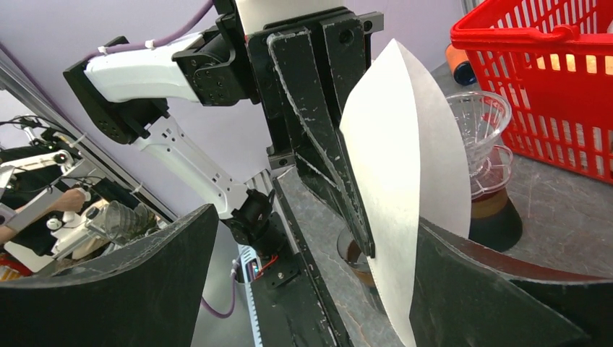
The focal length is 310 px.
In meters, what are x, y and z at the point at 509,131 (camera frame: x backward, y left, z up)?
(-0.484, -0.319, 0.066)

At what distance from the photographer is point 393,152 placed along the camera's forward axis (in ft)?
0.42

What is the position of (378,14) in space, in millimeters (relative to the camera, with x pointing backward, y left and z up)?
(-175, -41, 90)

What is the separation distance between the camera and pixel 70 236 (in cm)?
122.9

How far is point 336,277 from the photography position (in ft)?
1.73

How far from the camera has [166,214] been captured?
867mm

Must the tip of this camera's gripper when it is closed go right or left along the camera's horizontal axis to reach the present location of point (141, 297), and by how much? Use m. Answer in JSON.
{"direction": "left", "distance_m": 0.041}

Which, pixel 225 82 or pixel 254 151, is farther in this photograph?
pixel 254 151

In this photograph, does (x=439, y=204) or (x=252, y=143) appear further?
(x=252, y=143)

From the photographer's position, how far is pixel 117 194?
844mm

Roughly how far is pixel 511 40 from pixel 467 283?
0.38m

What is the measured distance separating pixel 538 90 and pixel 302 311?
45.9 cm

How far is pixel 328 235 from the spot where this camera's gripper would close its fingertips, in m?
0.47

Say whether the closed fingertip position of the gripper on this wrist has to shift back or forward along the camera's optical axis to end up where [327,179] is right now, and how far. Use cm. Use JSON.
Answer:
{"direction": "forward", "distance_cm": 4.2}

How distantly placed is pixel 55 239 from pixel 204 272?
60.73 inches

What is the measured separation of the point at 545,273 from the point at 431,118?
0.217ft

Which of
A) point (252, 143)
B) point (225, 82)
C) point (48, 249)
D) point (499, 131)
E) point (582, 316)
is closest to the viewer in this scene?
point (582, 316)

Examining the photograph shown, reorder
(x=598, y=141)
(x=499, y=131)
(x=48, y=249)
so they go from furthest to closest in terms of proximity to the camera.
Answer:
(x=48, y=249) > (x=598, y=141) > (x=499, y=131)

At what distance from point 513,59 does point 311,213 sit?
1.458 ft

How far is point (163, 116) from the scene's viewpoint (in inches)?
18.92

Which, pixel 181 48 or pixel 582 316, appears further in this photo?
pixel 181 48

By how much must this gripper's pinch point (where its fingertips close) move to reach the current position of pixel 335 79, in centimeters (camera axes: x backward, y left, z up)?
(-1.5, -1.8, 6.7)

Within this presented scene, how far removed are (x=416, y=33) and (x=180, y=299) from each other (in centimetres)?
90.4

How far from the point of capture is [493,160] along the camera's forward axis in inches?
14.39

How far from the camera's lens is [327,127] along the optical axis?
0.17 metres

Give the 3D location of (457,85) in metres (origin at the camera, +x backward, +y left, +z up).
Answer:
(-0.738, -0.362, 0.211)

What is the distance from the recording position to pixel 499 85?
16.87 inches
